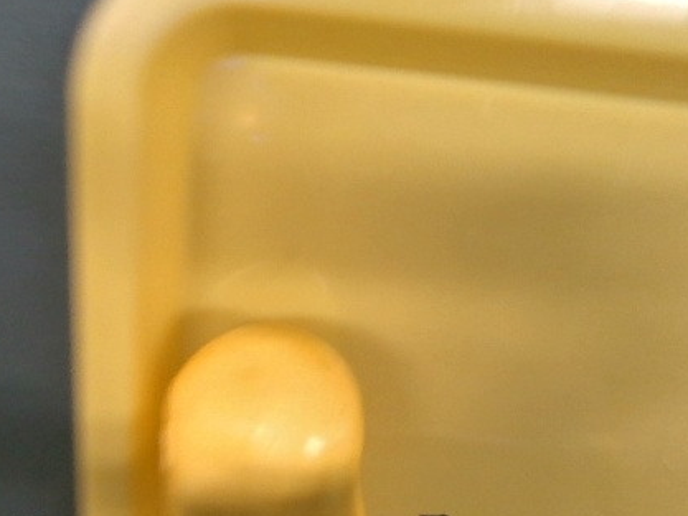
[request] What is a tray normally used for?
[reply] Holding or carrying things
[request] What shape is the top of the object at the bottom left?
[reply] Rounded, like a dome
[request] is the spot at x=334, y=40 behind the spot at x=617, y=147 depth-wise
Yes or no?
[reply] No.
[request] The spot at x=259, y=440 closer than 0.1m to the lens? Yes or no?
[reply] No.
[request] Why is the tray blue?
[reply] The tray isn't blue; it's yellow.
